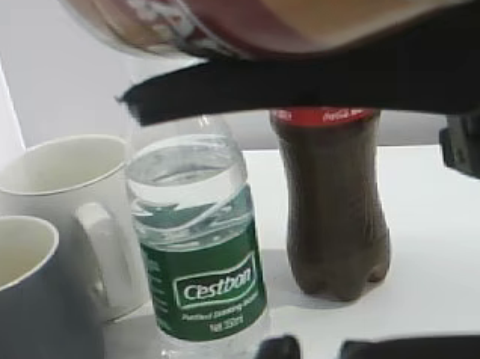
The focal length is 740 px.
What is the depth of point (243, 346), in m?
0.38
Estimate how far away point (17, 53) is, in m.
0.66
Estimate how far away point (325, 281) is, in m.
0.43
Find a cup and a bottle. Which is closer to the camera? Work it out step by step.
Cup: pixel (47, 174), depth ~ 46.0 cm
Bottle: pixel (190, 202), depth ~ 34.2 cm
Compare the depths: 34.2 < 46.0
Closer to the camera: bottle
